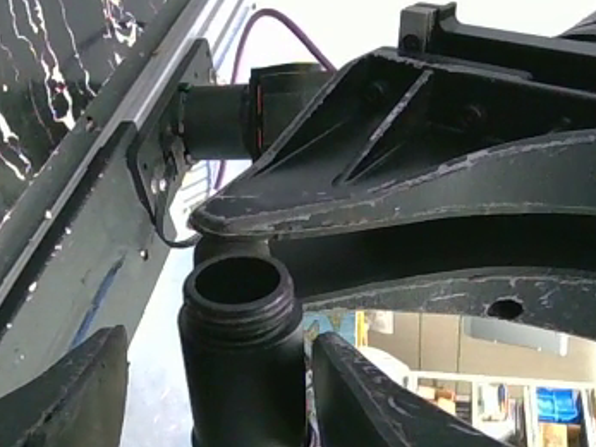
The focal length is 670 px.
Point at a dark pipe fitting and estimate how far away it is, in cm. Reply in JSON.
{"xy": [241, 315], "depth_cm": 11.6}
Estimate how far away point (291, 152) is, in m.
0.18
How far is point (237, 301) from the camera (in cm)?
13.1
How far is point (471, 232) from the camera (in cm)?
18.5
